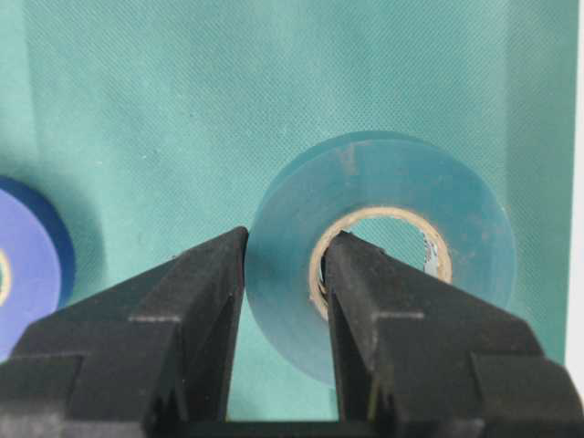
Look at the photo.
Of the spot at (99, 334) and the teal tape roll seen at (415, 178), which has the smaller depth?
the spot at (99, 334)
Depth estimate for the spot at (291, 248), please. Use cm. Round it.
around 15 cm
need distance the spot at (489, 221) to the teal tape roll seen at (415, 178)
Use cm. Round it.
around 2 cm
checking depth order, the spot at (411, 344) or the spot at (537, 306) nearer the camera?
the spot at (411, 344)
